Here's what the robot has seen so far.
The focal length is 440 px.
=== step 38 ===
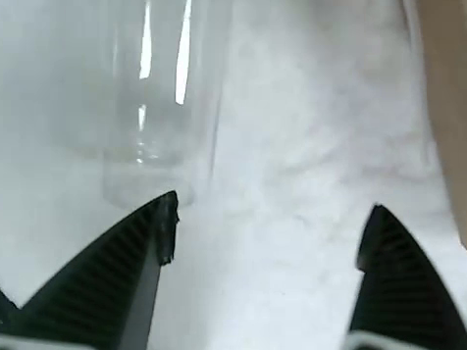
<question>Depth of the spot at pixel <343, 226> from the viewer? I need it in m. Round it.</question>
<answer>0.20 m</answer>
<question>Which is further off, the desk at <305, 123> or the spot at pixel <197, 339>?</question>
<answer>the spot at pixel <197, 339></answer>
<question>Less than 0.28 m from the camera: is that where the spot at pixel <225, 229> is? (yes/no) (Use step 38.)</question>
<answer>yes</answer>
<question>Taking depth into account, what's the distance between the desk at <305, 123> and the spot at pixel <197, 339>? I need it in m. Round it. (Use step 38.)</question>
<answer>0.12 m</answer>
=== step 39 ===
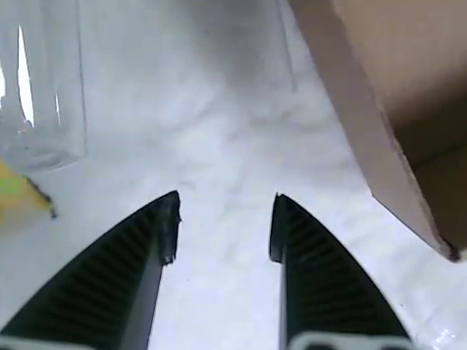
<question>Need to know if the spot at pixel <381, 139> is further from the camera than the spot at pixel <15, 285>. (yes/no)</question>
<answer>no</answer>
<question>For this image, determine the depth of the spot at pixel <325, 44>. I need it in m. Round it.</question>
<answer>0.14 m</answer>
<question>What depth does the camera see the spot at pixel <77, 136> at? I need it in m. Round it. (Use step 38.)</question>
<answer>0.18 m</answer>
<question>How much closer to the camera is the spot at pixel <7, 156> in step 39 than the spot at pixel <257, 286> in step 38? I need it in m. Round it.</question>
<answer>0.05 m</answer>
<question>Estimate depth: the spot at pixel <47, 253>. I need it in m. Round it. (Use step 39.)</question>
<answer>0.17 m</answer>
